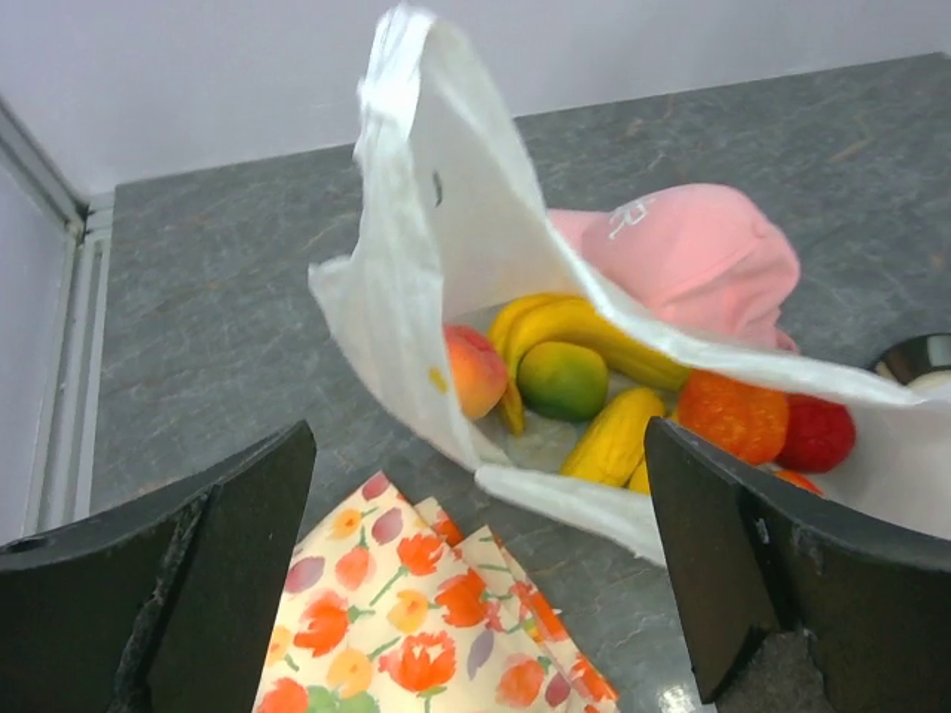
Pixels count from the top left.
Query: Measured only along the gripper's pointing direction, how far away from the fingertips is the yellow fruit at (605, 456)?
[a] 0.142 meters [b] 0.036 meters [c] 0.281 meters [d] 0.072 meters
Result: a
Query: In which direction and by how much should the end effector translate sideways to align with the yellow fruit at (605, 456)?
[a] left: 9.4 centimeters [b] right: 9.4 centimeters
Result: b
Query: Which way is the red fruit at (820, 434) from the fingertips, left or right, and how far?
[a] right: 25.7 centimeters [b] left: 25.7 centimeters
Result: a
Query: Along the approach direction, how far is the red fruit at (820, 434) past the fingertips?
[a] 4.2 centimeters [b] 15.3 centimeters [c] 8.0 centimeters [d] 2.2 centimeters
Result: b
